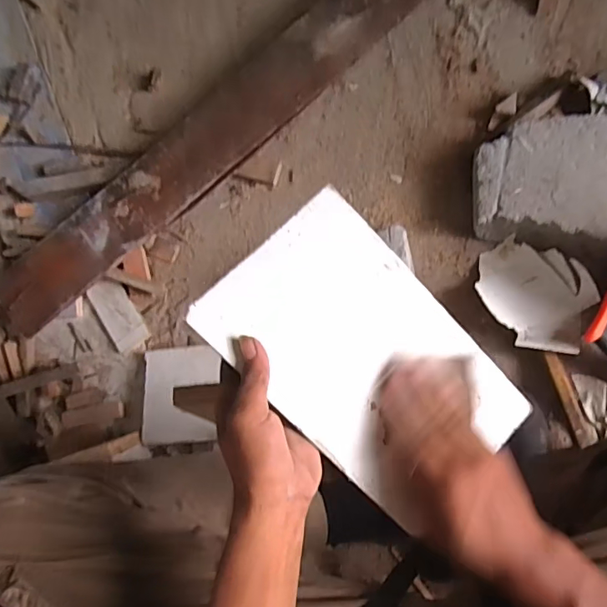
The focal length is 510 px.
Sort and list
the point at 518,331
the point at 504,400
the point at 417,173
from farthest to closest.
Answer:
the point at 417,173 > the point at 518,331 > the point at 504,400

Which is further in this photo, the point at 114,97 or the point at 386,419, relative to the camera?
the point at 114,97

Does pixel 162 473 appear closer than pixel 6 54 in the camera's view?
Yes

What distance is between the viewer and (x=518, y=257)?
0.728m

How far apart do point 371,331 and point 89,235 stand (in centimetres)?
61.9

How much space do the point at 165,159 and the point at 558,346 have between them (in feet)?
2.174

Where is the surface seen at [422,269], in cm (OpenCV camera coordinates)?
(18.6, -4.8, 77.8)

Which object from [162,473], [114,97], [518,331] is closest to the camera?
[162,473]

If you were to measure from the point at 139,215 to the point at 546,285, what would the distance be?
24.59 inches

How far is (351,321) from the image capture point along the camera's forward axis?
1.285 ft

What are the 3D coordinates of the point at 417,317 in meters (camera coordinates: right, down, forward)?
(0.092, 0.013, 0.395)

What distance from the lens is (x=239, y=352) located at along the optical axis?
0.368 metres

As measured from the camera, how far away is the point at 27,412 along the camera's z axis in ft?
2.837

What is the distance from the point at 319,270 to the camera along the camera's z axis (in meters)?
0.394

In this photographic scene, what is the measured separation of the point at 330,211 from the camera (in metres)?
0.399

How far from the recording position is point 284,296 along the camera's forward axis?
38.5 cm

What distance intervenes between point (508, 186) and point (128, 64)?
69.1 cm

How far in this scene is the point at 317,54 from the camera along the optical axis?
0.870 meters

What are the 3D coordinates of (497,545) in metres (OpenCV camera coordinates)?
(0.134, 0.167, 0.319)

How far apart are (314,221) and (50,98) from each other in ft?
2.692

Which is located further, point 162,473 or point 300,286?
point 162,473

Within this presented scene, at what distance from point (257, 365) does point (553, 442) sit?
20.73 inches

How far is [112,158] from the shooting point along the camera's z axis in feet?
3.136
